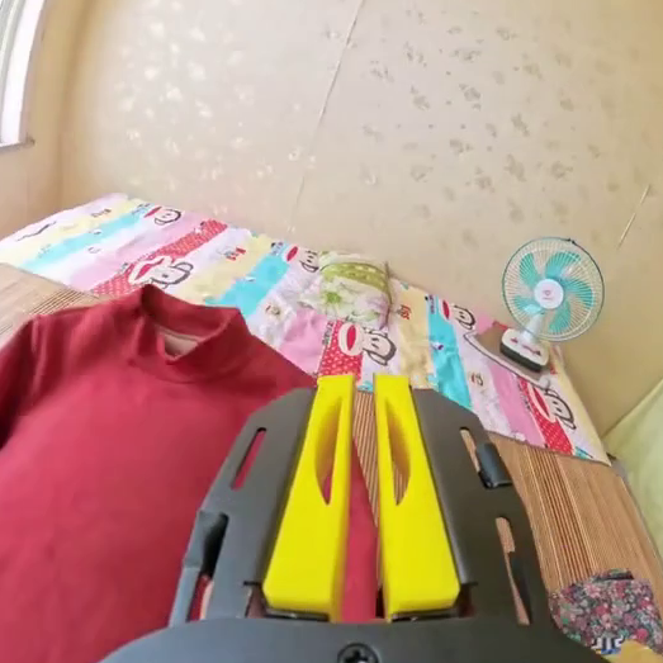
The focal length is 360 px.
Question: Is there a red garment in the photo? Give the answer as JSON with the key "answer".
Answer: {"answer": "yes"}

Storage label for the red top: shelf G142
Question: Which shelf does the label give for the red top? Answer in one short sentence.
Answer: The label gives shelf G142 for the red top.

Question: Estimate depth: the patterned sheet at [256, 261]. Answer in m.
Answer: 1.51 meters from the camera.

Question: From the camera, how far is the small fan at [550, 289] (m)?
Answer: I'd say 1.30 meters.

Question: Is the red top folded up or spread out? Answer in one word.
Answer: Spread

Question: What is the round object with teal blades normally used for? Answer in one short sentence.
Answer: It is used to blow air and keep people cool.

